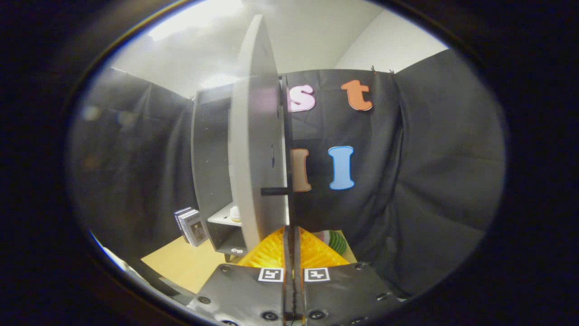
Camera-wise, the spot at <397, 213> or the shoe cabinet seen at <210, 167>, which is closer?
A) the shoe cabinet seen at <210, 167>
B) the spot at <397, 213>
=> A
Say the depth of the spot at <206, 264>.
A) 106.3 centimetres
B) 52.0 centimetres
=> B
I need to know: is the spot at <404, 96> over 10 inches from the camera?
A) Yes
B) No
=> A
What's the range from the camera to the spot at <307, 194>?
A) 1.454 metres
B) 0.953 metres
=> B
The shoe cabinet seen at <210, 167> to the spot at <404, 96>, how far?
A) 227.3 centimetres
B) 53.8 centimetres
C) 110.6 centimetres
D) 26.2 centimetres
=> C
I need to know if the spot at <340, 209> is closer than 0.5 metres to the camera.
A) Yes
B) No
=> B
